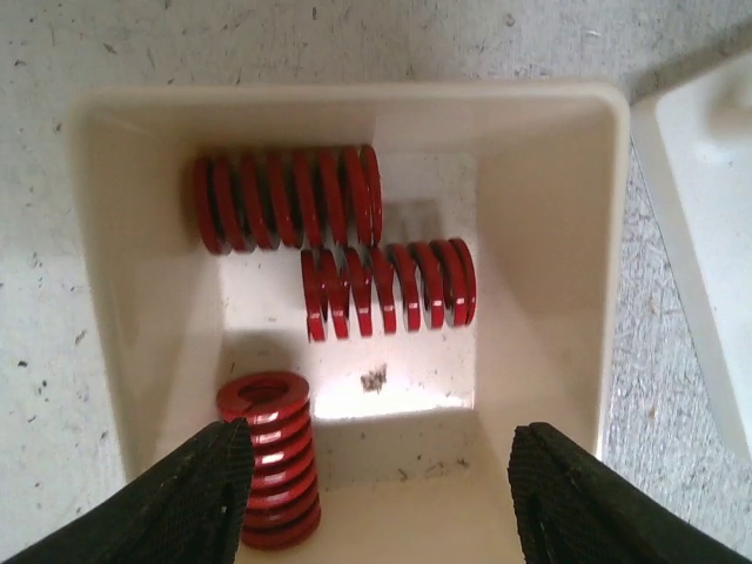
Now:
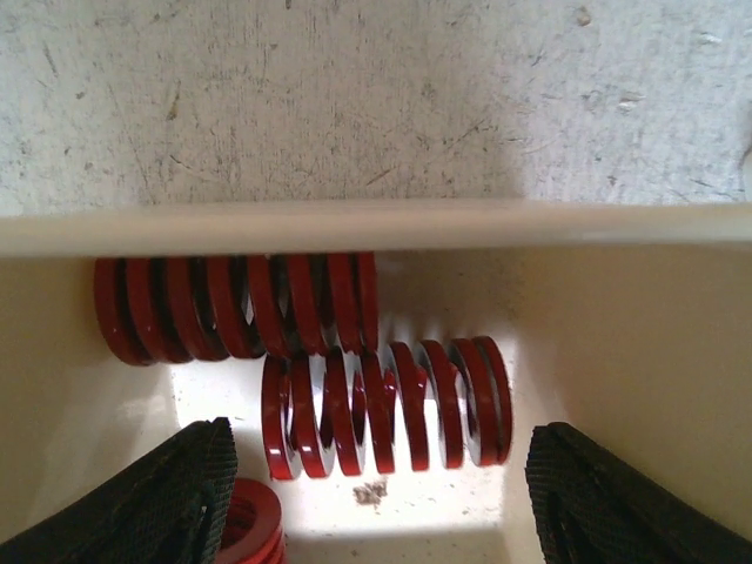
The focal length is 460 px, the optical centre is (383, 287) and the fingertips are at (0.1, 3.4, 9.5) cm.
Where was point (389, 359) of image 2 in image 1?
[390, 253]
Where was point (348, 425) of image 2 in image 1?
[364, 299]
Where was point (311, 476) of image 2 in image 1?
[339, 336]
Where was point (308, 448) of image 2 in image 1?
[337, 313]
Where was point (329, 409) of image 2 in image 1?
[350, 287]
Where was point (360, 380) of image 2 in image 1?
[370, 266]
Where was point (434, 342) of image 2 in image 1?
[422, 242]
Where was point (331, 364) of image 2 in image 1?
[350, 254]
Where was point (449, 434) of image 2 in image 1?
[433, 309]
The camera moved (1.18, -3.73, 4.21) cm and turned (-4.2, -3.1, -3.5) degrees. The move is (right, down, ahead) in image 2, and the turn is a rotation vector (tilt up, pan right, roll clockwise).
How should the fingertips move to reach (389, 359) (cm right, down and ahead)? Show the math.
Same point in image 1: (390, 253)
Lens distortion: small
With the camera's turn undone = (390, 253) rotated by (4.2, 3.1, 3.5) degrees = (418, 220)
Parallax in y = 220 - 359 = -139 px
Pixels from centre = 220 - 287 = -67 px
Depth = (focal length · move down - pixels from centre · move ahead) / parallax = (460 · (-3.73) - (-67) · 4.21) / (-139) = (-1715.8 - (-282.07)) / (-139) = -1433.73 / (-139) = 10.3 cm
Right of the camera = (x - centre x) · depth / focal length = (389 - 383) · 10.3 / 460 = 0.1 cm
Down from the camera = (y - centre y) · depth / focal length = (359 - 287) · 10.3 / 460 = 1.6 cm
Offset = (right, down, depth) - fingertips = (0.1, 1.6, 10.3) - (0.1, 3.4, 9.5) = (0.0, -1.8, 0.8) cm
Would closing now pinch that exact spot? no
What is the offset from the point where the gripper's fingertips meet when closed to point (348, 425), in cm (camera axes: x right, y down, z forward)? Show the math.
Same point in image 1: (364, 299)
Lens distortion: small
With the camera's turn undone = (364, 299) rotated by (4.2, 3.1, 3.5) degrees = (389, 265)
Parallax in y = 265 - 425 = -160 px
Pixels from centre = 265 - 287 = -22 px
Depth = (focal length · move down - pixels from centre · move ahead) / parallax = (460 · (-3.73) - (-22) · 4.21) / (-160) = (-1715.8 - (-92.62)) / (-160) = -1623.18 / (-160) = 10.1 cm
Right of the camera = (x - centre x) · depth / focal length = (348 - 383) · 10.1 / 460 = -0.8 cm
Down from the camera = (y - centre y) · depth / focal length = (425 - 287) · 10.1 / 460 = 3.0 cm
Offset = (right, down, depth) - fingertips = (-0.8, 3.0, 10.1) - (0.1, 3.4, 9.5) = (-0.9, -0.4, 0.6) cm
Would closing now pinch that exact spot? maybe
